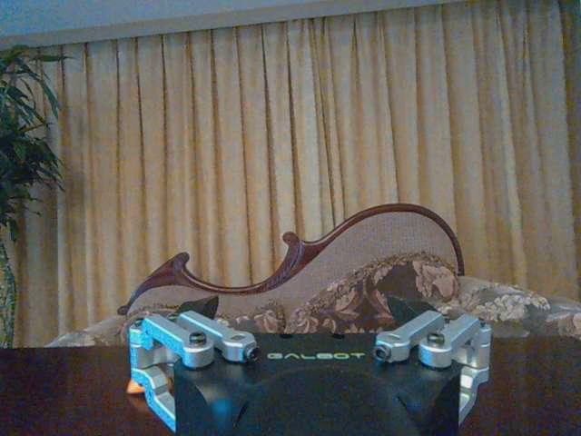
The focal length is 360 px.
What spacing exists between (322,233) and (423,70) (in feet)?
4.052

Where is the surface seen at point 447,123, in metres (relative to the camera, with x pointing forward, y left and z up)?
(2.219, -1.004, 0.612)

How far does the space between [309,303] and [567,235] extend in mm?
1756

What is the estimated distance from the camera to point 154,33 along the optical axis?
2.346 m

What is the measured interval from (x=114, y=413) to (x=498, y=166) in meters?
2.429

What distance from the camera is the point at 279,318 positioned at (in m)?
1.582

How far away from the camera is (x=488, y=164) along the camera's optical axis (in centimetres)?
221.5

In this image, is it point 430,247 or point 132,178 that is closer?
point 430,247

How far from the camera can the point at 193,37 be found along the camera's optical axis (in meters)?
2.384

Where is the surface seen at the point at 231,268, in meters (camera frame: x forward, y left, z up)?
(2.317, 0.358, -0.312)

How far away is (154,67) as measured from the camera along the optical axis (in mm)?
2405

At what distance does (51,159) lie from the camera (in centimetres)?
198.5

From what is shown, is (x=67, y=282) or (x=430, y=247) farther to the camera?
(x=67, y=282)

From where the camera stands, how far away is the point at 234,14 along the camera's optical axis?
218.2 cm

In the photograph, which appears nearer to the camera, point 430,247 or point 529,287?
point 430,247

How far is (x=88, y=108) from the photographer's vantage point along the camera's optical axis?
2439 millimetres

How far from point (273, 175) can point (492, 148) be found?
4.548 feet

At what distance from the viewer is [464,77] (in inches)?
87.82

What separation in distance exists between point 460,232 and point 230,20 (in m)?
1.979

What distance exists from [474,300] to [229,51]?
6.796ft

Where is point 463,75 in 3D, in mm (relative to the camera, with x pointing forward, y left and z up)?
(2232, -1116, 917)
